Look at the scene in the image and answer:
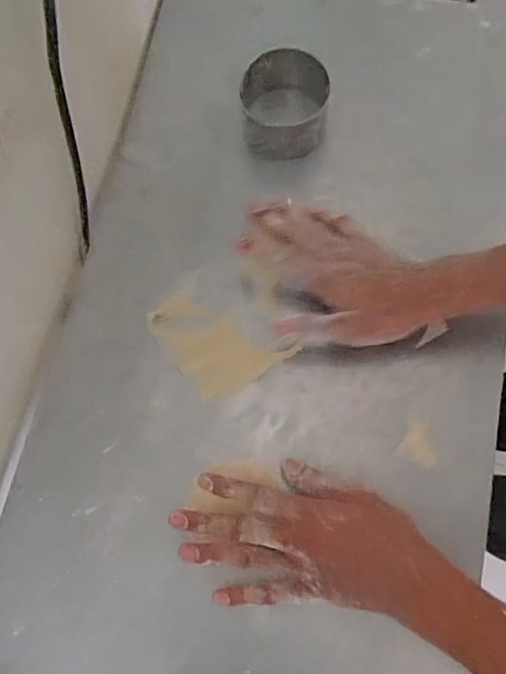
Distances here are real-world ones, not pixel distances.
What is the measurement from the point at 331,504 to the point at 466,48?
19.53 inches

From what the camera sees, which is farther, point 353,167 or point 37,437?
point 353,167

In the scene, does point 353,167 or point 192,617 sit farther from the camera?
point 353,167

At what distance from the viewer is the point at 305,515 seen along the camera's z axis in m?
0.364

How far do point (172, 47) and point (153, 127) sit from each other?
0.080 m

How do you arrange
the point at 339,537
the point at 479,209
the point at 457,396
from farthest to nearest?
the point at 479,209
the point at 457,396
the point at 339,537

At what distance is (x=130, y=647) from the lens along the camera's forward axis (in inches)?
14.72

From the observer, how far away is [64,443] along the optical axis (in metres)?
0.418

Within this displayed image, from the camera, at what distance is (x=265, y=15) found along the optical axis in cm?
57.5

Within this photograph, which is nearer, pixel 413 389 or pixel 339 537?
pixel 339 537

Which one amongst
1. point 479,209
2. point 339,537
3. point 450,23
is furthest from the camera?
point 450,23

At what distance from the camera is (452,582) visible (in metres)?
0.331

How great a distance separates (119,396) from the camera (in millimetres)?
447

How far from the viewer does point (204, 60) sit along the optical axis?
0.562 metres

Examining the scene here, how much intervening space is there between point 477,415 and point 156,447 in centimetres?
27.2

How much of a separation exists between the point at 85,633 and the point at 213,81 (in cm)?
52.7

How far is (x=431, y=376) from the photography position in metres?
0.450

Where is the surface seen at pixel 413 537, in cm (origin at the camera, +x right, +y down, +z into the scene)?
(11.3, 14.3, 35.0)

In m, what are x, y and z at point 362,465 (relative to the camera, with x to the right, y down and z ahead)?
(0.091, 0.109, 0.422)

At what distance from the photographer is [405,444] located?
0.426m

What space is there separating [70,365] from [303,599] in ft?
0.896

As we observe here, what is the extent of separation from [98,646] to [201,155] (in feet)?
1.509

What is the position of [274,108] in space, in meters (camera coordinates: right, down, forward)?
(0.020, -0.206, 0.510)
